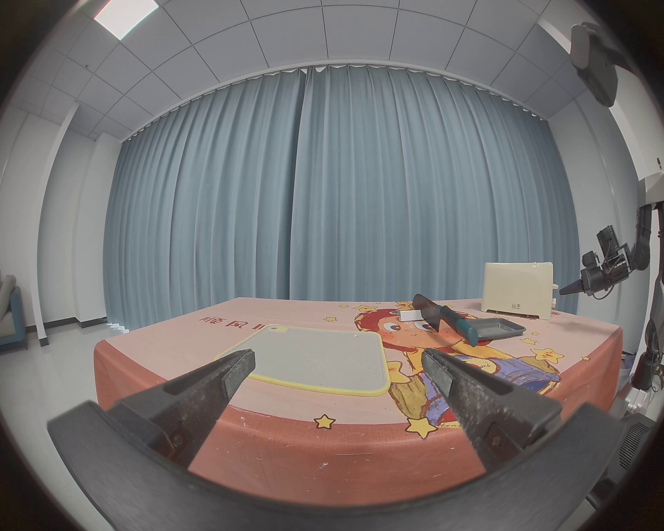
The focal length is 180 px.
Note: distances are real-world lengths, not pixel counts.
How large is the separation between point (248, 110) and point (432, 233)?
187.7 centimetres

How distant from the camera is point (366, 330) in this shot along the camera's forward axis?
14.90 inches

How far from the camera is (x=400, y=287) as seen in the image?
1139 millimetres

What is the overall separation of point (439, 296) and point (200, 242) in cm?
188.2

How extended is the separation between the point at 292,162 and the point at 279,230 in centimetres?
52.6

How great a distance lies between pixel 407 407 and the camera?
0.479 ft

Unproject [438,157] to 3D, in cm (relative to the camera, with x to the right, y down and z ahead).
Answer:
(81.2, -81.9, 110.7)

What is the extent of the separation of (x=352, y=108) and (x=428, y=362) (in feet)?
5.583

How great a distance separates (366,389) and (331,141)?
1.453m

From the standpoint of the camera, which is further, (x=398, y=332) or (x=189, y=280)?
(x=189, y=280)

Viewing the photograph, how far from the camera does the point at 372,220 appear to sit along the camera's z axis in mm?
1152

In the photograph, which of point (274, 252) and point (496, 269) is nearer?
point (496, 269)

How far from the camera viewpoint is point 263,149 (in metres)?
1.180

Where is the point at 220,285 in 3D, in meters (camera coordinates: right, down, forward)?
(-0.872, 0.157, 1.260)

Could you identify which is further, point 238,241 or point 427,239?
point 238,241

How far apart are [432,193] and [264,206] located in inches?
46.96

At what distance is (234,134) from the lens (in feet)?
4.102

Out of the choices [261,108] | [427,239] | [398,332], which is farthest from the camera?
[261,108]

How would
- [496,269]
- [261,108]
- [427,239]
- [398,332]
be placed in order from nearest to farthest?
[398,332] → [496,269] → [427,239] → [261,108]

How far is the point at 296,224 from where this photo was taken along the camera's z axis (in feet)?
3.799

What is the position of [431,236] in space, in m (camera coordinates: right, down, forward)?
(0.688, -0.197, 1.130)

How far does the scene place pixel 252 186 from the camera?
121.5 centimetres

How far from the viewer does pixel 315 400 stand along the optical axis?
6.50 inches
